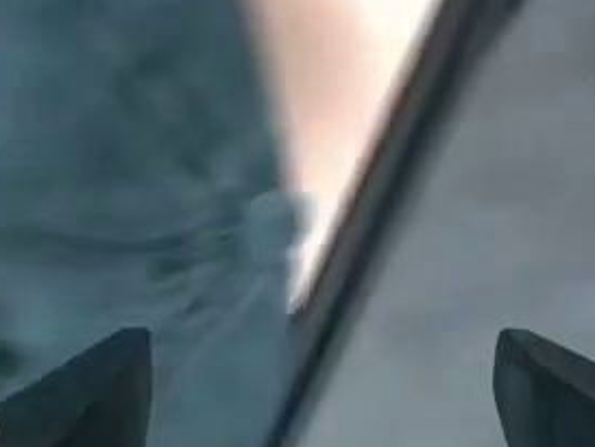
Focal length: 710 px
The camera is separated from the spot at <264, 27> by 20.4 centimeters.
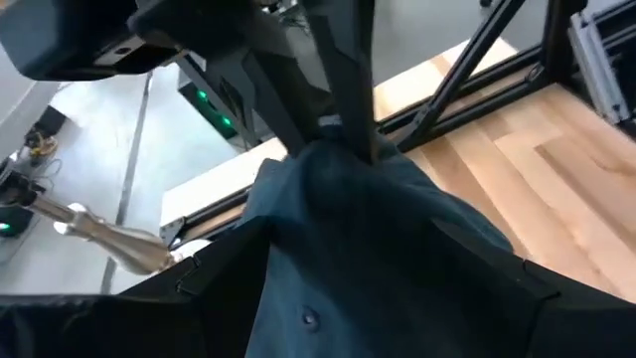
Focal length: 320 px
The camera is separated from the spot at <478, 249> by 8.1 centimeters.
